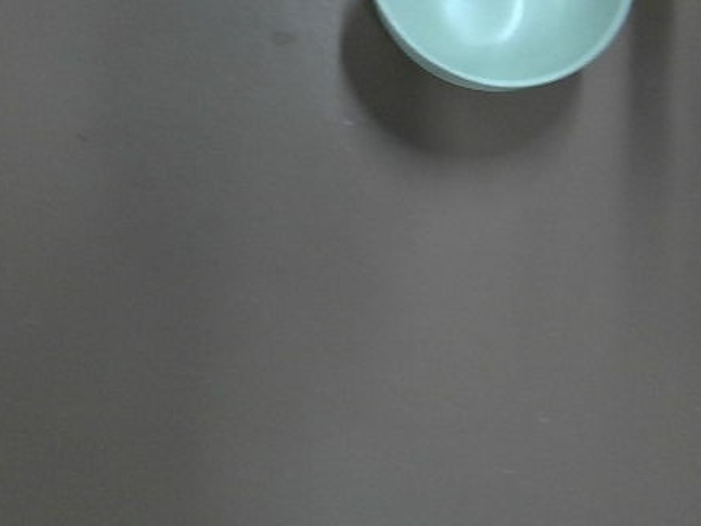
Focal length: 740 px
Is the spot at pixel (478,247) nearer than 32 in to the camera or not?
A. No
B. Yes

B. Yes

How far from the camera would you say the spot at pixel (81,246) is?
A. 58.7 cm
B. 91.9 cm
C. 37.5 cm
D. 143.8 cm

C. 37.5 cm

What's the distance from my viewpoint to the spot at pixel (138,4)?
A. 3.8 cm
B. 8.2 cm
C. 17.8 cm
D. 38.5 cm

D. 38.5 cm

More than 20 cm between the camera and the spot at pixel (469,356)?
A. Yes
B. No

A. Yes

